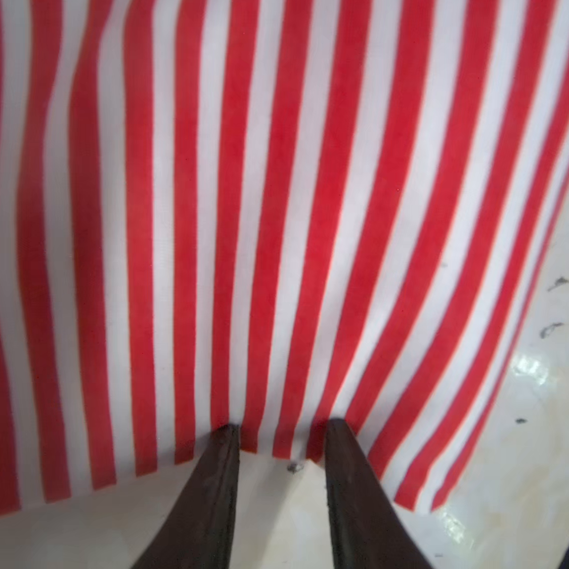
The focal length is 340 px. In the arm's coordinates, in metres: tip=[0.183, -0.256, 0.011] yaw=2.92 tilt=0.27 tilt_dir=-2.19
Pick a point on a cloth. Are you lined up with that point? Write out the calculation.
Cloth: pixel (170, 199)
Spot straight below the gripper: (274, 448)
Error right in the picture ~ -0.022 m
Error up in the picture ~ 0.065 m
Picture right, in the arm's axes = (cos(yaw), sin(yaw)) = (cos(2.92), sin(2.92)) = (-0.976, 0.220)
Picture up, in the arm's axes = (-sin(yaw), cos(yaw)) = (-0.220, -0.976)
Move = error right * picture right + error up * picture up = -0.022 * (-0.976, 0.220) + 0.065 * (-0.220, -0.976) = (0.007, -0.068) m
Goal = tip + move = (0.183, -0.256) + (0.007, -0.068) = (0.190, -0.324) m
Distance to move = sqrt(0.007**2 + (-0.068)**2) = 0.068 m
Lined up (within 0.02 m)? 0.068 >= 0.02, so no
